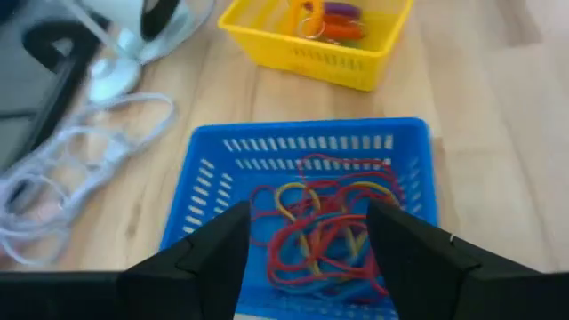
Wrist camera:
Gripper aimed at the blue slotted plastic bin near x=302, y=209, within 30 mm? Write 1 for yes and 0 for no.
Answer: 0
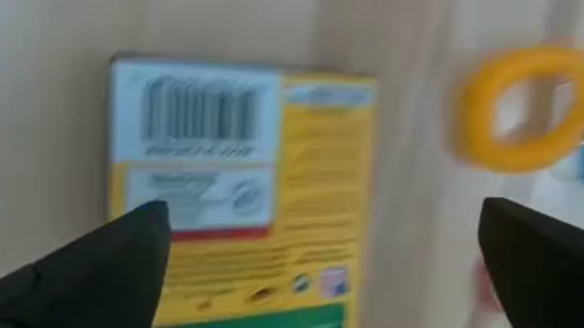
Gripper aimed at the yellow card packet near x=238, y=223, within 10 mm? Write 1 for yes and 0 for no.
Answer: 0
